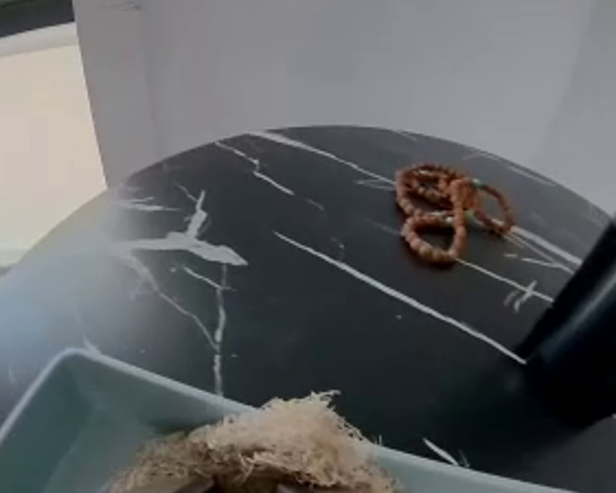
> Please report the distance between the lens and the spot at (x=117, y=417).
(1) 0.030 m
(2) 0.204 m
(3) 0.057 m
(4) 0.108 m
(4)
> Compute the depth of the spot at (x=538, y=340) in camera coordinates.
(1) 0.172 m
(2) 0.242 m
(1)
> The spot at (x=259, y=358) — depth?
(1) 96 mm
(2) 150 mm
(2)
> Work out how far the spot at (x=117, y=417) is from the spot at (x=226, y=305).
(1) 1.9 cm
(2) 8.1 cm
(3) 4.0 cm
(2)
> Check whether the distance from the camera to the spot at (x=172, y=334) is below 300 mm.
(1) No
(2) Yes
(2)
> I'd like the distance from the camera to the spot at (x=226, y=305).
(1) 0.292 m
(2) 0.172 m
(2)
